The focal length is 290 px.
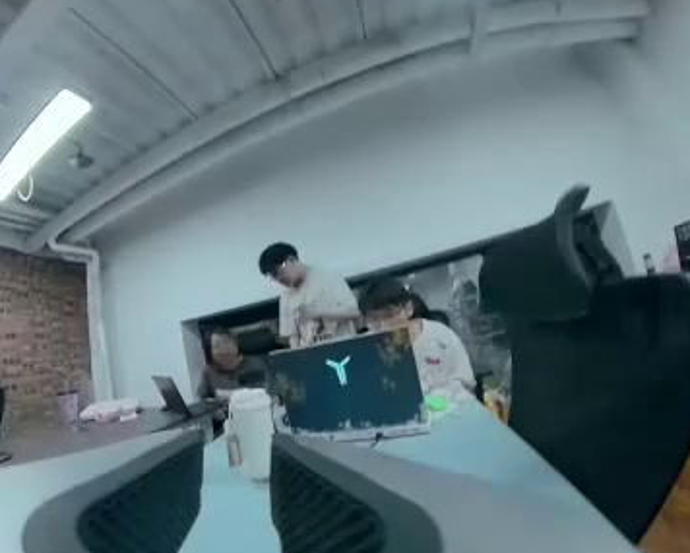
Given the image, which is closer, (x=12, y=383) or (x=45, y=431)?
(x=45, y=431)

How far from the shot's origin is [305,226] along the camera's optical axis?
81.80 inches

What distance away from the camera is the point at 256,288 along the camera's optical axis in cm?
207.1

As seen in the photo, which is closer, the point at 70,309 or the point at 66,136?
the point at 66,136

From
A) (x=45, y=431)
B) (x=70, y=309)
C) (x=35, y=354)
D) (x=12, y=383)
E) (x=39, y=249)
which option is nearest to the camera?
(x=45, y=431)

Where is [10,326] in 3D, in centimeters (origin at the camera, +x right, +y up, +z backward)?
(-265.1, -41.4, -134.1)

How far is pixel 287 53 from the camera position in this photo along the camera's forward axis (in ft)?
5.597

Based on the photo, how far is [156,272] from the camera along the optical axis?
2147mm

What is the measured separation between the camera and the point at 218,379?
147.9cm

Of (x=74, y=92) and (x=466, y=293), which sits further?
(x=466, y=293)

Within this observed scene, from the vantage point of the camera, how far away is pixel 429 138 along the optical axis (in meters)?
2.017

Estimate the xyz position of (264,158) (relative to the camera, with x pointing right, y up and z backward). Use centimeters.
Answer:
(-59.2, 94.6, -217.0)

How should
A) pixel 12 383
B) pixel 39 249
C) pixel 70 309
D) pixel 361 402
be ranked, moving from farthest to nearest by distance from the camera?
pixel 70 309 > pixel 39 249 > pixel 12 383 > pixel 361 402

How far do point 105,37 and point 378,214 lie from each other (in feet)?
6.597

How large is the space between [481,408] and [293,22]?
2.120m

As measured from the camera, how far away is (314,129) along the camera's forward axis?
2.131 m

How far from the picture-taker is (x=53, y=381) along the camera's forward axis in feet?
5.275

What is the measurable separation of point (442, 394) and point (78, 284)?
3.190 metres

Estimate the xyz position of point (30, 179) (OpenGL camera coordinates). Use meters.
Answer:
(-2.481, 0.873, -1.423)

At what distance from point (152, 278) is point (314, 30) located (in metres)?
2.287

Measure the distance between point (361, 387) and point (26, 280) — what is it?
2.922 meters

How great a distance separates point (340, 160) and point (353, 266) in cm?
77.6

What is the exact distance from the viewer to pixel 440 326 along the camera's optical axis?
124.9 centimetres
